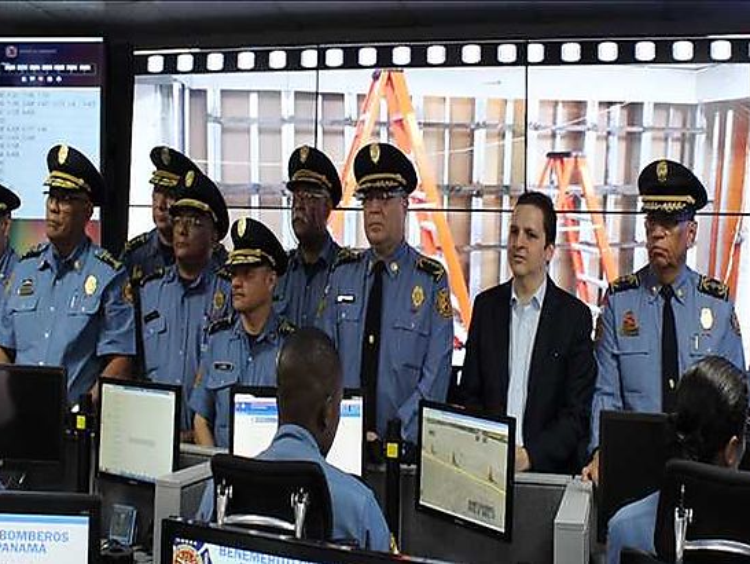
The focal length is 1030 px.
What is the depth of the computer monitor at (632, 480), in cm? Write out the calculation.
Edge pixels: (612, 411), (603, 543)
Actual span ≈ 27.7 cm
Apparent span = √((612 - 603)² + (543 - 411)²) = 132 px
Distance = focal length · actual span / apparent span = 1030 · 27.7 / 132 = 216.1 cm
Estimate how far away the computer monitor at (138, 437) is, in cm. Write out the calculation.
Edge pixels: (138, 382), (139, 480)
Actual span ≈ 23.4 cm
Apparent span = √((139 - 138)² + (480 - 382)²) = 98 px
Distance = focal length · actual span / apparent span = 1030 · 23.4 / 98 = 245.9 cm
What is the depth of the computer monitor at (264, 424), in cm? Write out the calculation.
Edge pixels: (231, 428), (363, 434)
Actual span ≈ 31.4 cm
Apparent span = √((363 - 231)² + (434 - 428)²) = 132 px
Distance = focal length · actual span / apparent span = 1030 · 31.4 / 132 = 245.0 cm
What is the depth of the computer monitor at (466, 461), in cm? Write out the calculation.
Edge pixels: (422, 401), (509, 539)
Actual span ≈ 34.2 cm
Apparent span = √((509 - 422)² + (539 - 401)²) = 163 px
Distance = focal length · actual span / apparent span = 1030 · 34.2 / 163 = 216.1 cm
